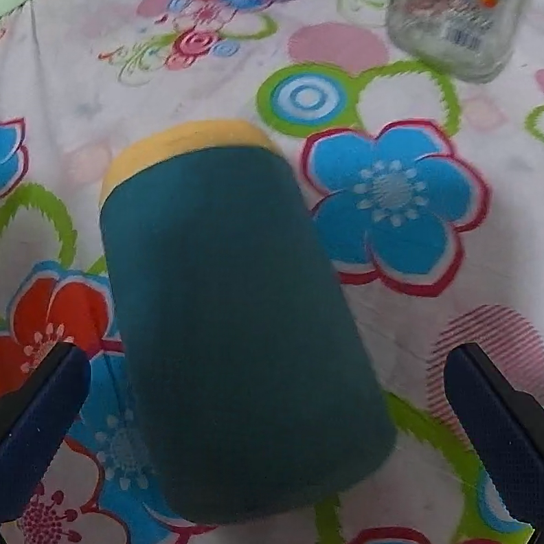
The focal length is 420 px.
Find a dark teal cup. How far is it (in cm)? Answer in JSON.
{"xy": [257, 391], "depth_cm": 8.8}
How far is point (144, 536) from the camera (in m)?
0.11
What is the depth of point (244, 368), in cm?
9.1
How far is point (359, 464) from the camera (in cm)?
8.5
